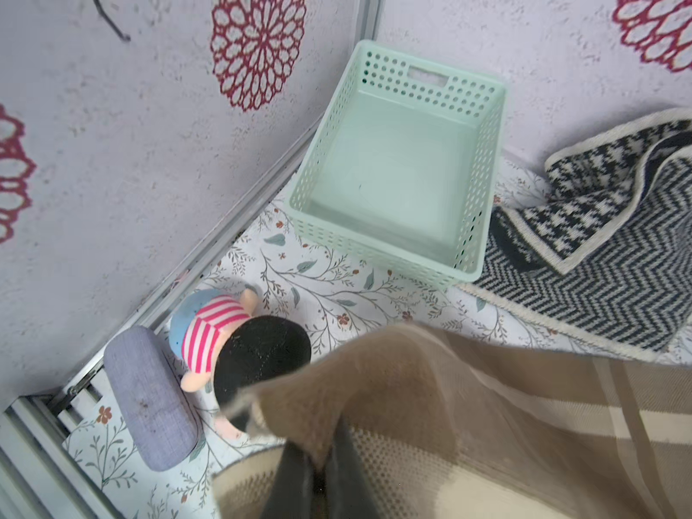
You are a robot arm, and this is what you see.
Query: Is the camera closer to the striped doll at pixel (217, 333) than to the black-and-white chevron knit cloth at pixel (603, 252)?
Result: Yep.
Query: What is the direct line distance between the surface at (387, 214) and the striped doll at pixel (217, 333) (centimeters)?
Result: 29.6
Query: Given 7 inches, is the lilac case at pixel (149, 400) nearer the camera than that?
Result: Nope.
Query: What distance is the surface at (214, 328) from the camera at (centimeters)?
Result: 31.2
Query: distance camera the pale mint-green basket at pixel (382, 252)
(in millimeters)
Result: 367
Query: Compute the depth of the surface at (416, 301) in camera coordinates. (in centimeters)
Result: 42.3
